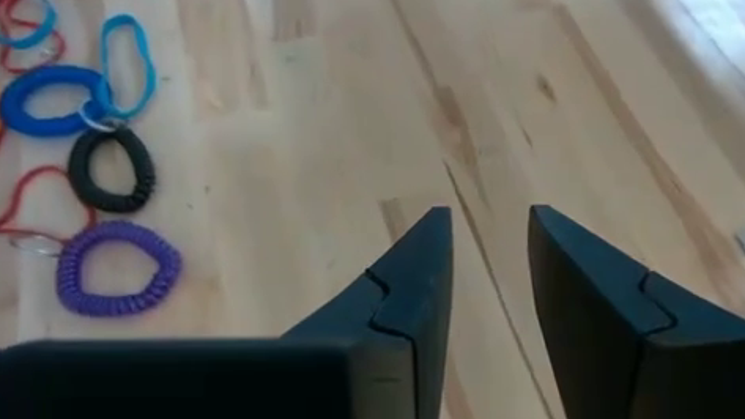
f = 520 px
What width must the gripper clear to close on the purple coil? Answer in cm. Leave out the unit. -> 5.7
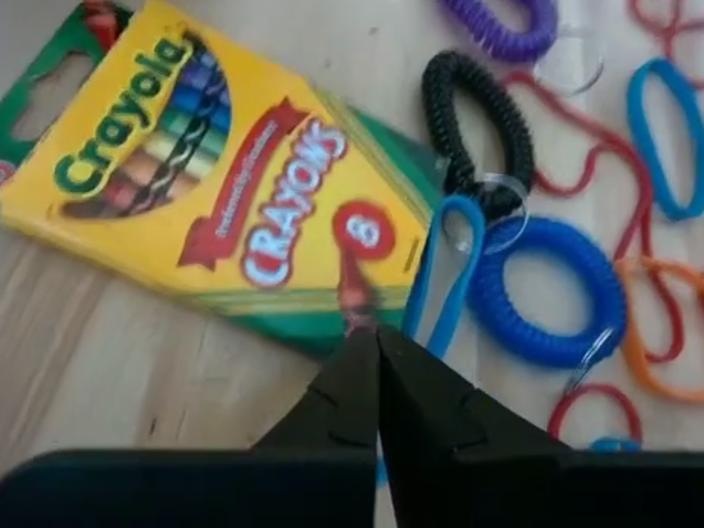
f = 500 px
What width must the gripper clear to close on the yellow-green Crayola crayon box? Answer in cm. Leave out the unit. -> 9.5
